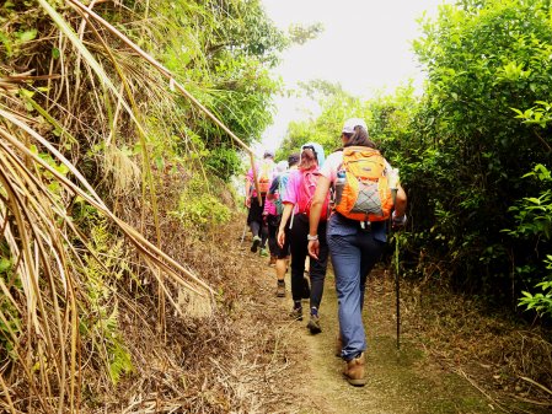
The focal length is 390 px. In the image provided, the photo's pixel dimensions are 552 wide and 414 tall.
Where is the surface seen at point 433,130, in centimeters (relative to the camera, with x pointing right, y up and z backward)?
(178, 86, -430)

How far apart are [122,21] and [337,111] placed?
671 centimetres

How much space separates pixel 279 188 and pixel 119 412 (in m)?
4.49

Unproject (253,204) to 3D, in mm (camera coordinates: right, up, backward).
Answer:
(-408, 47, -7335)

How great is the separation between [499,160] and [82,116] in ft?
10.3

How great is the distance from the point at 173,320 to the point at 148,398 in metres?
0.70

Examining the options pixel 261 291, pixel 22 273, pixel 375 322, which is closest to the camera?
pixel 22 273

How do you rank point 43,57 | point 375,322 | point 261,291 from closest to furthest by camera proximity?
point 43,57, point 375,322, point 261,291

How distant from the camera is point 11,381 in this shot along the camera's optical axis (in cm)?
154

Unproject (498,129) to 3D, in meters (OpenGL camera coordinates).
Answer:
(1.88, 0.66, -3.18)

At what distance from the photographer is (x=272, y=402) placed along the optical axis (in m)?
2.55

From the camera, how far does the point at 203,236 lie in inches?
154

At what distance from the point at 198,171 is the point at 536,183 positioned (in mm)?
2791

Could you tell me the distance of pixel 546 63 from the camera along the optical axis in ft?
8.93

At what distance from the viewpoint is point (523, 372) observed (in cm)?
279

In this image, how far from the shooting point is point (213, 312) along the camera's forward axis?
9.66ft

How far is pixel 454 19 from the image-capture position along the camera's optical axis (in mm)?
3390

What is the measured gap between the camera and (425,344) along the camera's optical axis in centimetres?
348

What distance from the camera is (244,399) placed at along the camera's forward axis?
2421 millimetres

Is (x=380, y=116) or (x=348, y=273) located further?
(x=380, y=116)

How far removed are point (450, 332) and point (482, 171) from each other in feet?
5.07

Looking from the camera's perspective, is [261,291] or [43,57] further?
[261,291]
